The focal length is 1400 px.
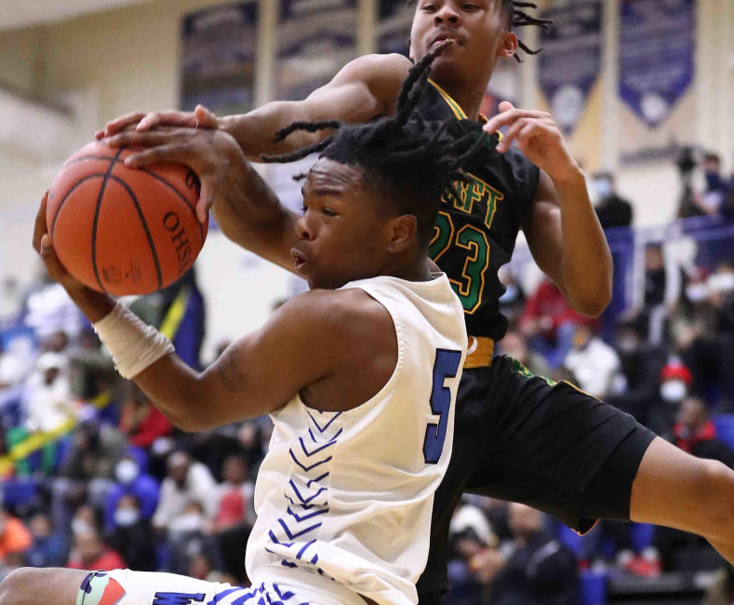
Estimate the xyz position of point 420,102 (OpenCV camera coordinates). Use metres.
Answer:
(0.15, -0.55, 3.88)

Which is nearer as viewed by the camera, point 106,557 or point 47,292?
point 106,557

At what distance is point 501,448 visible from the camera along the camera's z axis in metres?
3.88

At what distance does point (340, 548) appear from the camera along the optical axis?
2.98m

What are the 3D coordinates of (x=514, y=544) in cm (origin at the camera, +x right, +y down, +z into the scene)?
(99, 162, 942)

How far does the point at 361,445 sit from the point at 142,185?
83cm

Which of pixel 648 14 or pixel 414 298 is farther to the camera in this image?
pixel 648 14

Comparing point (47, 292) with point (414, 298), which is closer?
point (414, 298)

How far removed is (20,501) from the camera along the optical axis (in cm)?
1385

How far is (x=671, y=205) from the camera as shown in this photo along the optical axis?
14952 millimetres

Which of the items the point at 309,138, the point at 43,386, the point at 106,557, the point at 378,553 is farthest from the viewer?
the point at 43,386

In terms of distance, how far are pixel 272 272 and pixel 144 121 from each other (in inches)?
556

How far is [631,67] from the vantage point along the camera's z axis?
1535 cm

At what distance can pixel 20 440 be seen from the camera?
579 inches

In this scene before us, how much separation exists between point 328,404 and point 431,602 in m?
0.95

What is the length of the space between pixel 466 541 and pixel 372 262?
6603 millimetres

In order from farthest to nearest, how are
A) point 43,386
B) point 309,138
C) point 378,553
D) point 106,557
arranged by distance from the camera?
point 43,386 > point 106,557 > point 309,138 > point 378,553

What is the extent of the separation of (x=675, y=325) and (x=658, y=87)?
15.3 ft

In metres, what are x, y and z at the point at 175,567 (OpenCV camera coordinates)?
(-1.51, 2.09, 11.09)

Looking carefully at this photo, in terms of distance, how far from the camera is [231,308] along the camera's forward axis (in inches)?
699

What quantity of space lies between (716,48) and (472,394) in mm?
12021

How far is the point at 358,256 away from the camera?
324cm

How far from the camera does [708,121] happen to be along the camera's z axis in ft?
48.7
